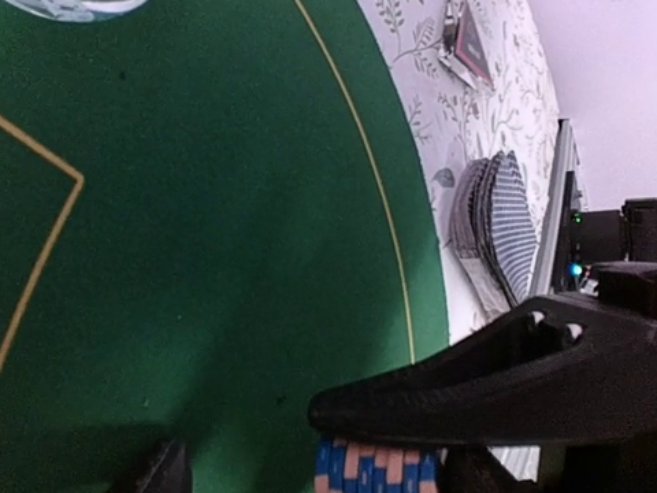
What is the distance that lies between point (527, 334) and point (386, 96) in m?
0.104

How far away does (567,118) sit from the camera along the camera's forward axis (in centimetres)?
60.5

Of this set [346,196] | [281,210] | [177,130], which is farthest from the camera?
[346,196]

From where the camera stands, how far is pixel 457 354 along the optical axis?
0.120m

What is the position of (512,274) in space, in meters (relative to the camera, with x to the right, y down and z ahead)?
(0.093, 0.015, 0.223)

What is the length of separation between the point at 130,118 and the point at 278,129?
4.7 cm

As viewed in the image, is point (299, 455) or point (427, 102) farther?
point (427, 102)

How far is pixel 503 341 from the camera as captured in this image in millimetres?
127

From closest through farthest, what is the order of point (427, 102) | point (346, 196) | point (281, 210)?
point (281, 210) → point (346, 196) → point (427, 102)

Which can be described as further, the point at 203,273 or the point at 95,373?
the point at 203,273

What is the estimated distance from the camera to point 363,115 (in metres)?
0.163

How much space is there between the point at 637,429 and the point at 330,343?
0.301 ft

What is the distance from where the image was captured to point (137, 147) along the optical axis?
93 millimetres

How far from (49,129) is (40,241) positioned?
2.2 centimetres

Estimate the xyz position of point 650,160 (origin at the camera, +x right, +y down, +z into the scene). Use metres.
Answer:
(0.490, -0.123, 0.585)

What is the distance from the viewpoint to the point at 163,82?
9.8 cm

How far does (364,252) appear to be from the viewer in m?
0.159

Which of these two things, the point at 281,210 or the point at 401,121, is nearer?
the point at 281,210

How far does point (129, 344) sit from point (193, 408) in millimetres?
23

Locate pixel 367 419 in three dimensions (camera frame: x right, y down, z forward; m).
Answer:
(0.008, 0.036, 0.093)

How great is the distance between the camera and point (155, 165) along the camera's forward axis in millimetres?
97

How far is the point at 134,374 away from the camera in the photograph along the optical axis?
0.090m

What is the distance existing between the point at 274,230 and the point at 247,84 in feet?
0.133
